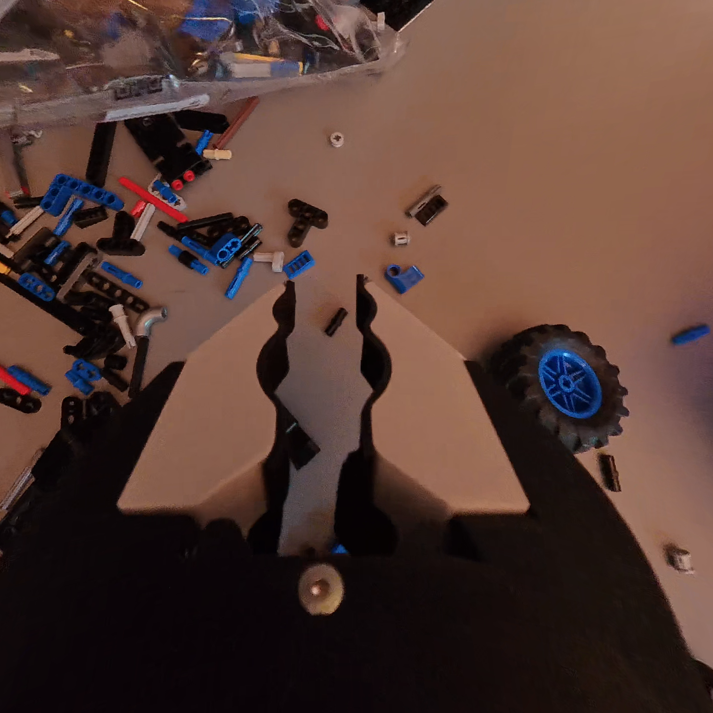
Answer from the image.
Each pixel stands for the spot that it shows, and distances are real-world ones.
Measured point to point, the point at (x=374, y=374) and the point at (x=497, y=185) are sixteen centimetres apart.
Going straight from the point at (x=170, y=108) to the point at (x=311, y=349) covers thirteen centimetres.
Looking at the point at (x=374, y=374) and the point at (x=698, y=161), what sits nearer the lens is the point at (x=374, y=374).
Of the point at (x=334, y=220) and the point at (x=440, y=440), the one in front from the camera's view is the point at (x=440, y=440).
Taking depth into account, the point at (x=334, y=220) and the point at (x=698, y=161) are twenty centimetres apart.
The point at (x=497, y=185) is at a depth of twenty-two centimetres.
